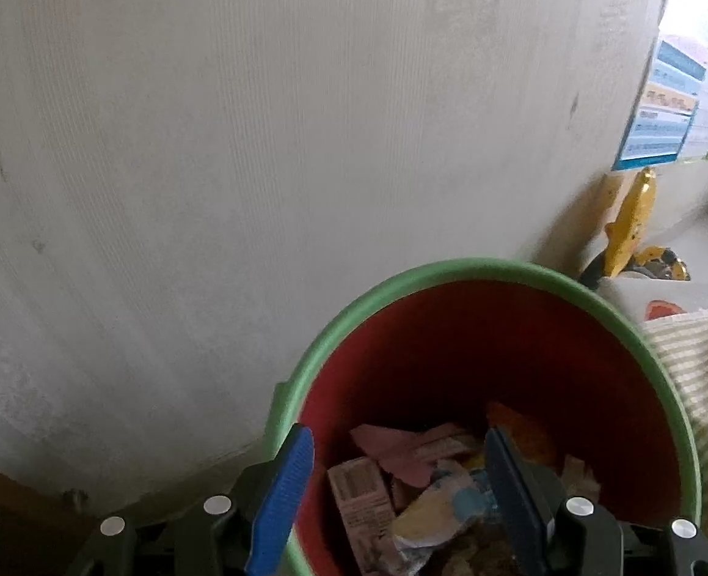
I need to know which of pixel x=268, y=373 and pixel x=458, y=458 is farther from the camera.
pixel x=268, y=373

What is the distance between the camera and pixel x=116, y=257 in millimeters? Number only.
262

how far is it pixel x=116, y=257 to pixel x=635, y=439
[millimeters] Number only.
405

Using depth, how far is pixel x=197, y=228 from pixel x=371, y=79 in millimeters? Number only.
184

